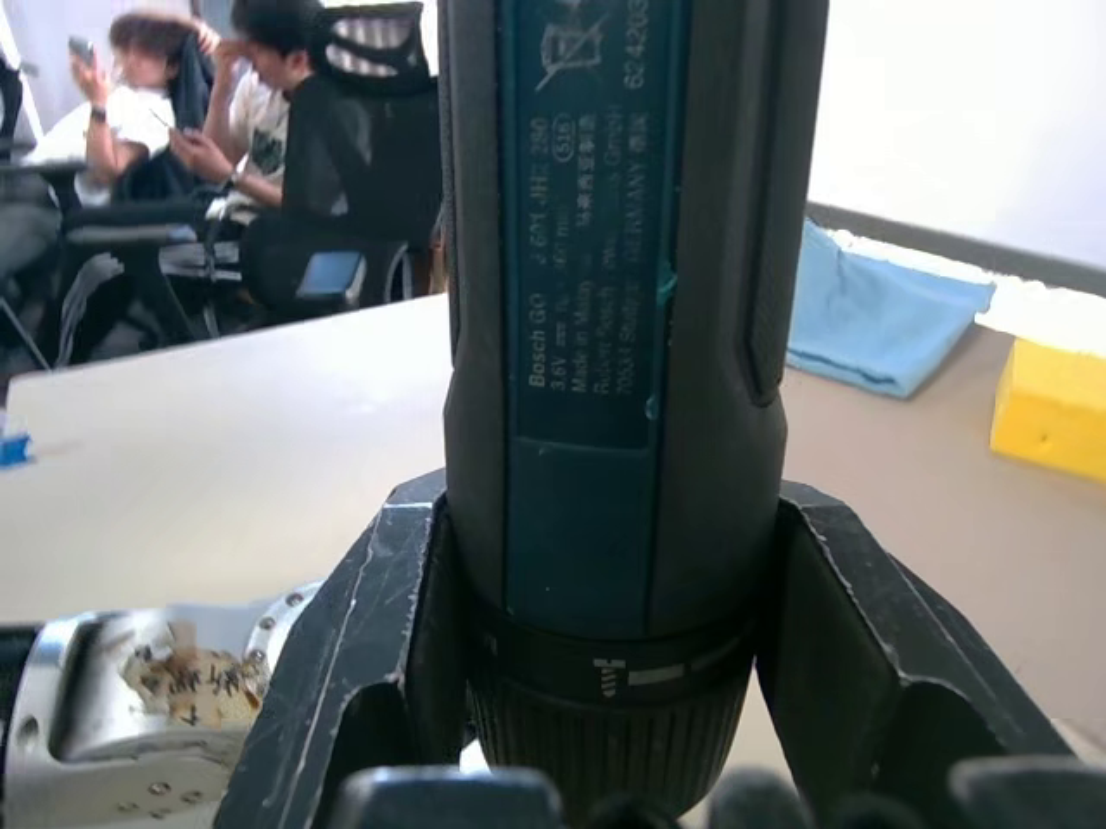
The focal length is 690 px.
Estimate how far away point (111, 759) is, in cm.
17.9
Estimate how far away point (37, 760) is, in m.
0.173
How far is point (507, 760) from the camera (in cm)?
8.4
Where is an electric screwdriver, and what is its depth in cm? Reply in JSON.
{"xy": [628, 142], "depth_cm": 5.6}
